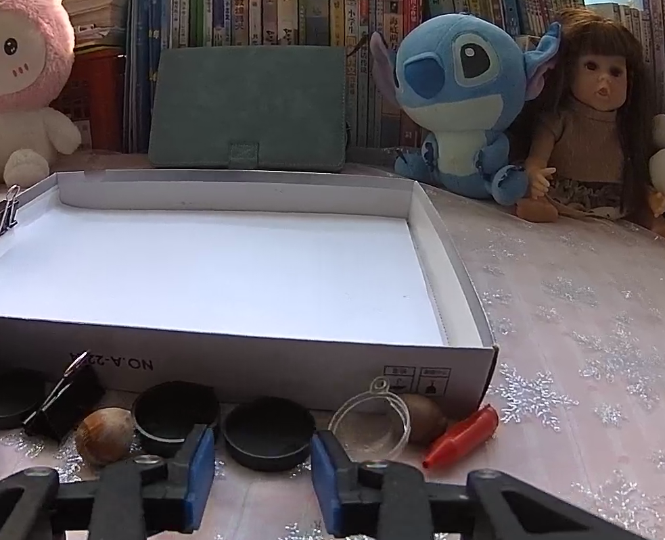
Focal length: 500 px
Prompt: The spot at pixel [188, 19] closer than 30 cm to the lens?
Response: No.

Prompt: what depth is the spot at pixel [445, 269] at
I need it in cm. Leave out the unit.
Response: 28.0

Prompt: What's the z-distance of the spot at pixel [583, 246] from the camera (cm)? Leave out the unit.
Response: 40.6

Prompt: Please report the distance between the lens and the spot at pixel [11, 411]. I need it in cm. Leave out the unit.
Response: 16.8

